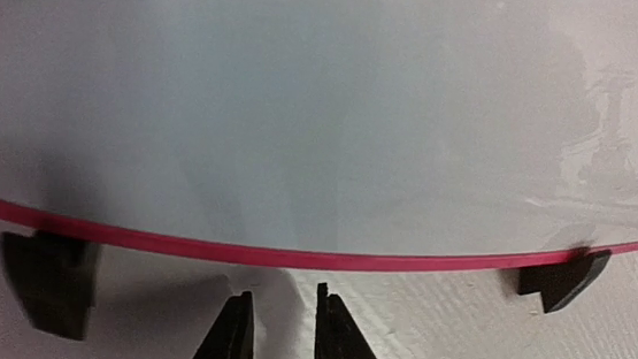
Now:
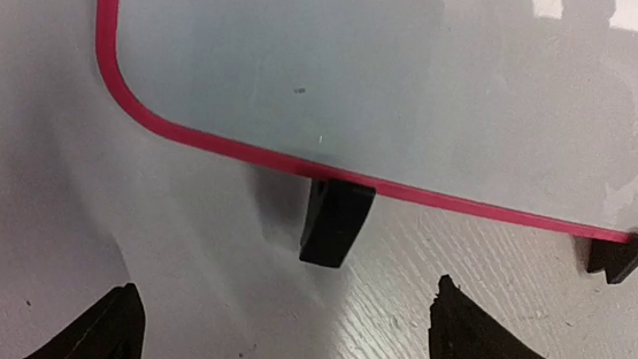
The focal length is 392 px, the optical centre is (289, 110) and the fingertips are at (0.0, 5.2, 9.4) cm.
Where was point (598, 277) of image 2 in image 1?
[535, 300]
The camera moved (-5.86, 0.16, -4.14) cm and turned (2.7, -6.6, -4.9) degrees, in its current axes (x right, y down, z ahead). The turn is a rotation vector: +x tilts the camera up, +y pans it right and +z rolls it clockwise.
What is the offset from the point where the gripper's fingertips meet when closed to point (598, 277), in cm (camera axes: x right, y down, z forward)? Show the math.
In image 1: (535, 300)
Lens distortion: too large to triangulate
Depth ≈ 15.1 cm
Right of the camera ≈ 16.6 cm
Down from the camera ≈ 9.0 cm
From the fingertips = (right, down, depth) - fingertips = (16.6, 9.0, 15.1) - (0.0, 5.2, 9.4) = (16.6, 3.8, 5.7) cm
Would closing now pinch that exact spot? no
